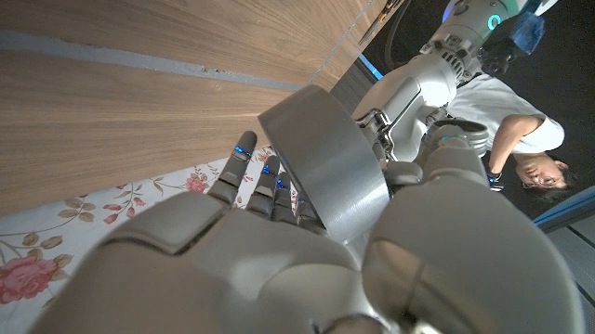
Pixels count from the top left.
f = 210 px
In this photo, of the tape @ (326, 167) and the surface at (413, 133), the more distant one is the surface at (413, 133).
The surface at (212, 122) is at a depth of 46.1 cm.
In this image, the depth of the surface at (230, 76) is roughly 39.4 cm.
